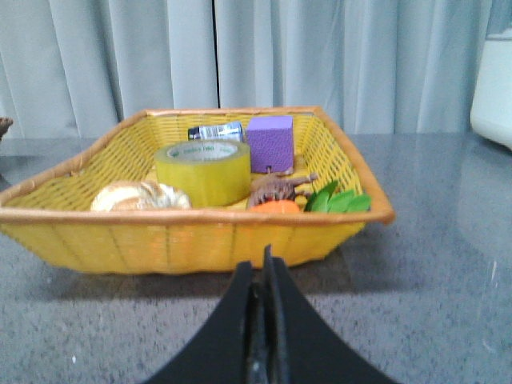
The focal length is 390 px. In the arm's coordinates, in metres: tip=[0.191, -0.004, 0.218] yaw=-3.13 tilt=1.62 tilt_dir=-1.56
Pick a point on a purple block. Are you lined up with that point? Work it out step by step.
Purple block: pixel (271, 143)
Where the gripper would land, going straight down: below the picture
Gap right in the picture ≈ 0.017 m
Gap up in the picture ≈ 0.397 m
Picture right, in the arm's axes = (cos(yaw), sin(yaw)) = (cos(-3.13), sin(-3.13)) = (-1.000, -0.012)
Picture up, in the arm's axes = (-sin(yaw), cos(yaw)) = (0.012, -1.000)
Move = gap right · picture right + gap up · picture up = 0.017 · (-1.000, -0.012) + 0.397 · (0.012, -1.000) = (-0.012, -0.397) m
Target = tip + move = (0.191, -0.004) + (-0.012, -0.397) = (0.179, -0.401) m
Distance to move = √((-0.012)² + (-0.397)²) = 0.397 m
Lined up (within 0.02 m)? 0.397 ≥ 0.02, so no
